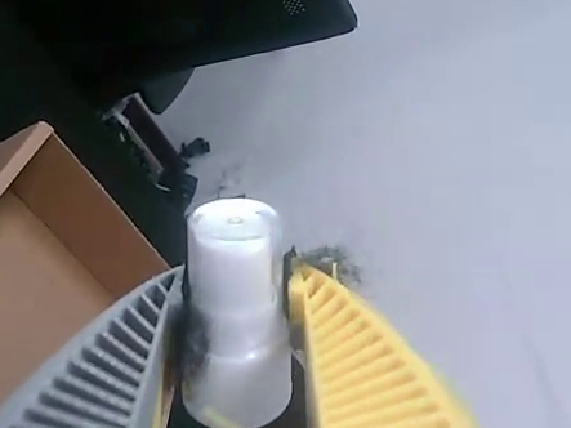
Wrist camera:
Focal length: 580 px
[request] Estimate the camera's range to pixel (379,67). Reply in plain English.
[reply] Pixel (379,67) sits about 1.213 m away.
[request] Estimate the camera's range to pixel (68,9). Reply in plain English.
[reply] Pixel (68,9) sits about 0.579 m away.
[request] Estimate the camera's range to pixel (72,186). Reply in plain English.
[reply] Pixel (72,186) sits about 0.344 m away.
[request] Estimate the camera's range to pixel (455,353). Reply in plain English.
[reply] Pixel (455,353) sits about 0.834 m away.
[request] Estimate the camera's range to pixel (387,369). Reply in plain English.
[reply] Pixel (387,369) sits about 0.094 m away.
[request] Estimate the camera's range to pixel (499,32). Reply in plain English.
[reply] Pixel (499,32) sits about 1.003 m away.
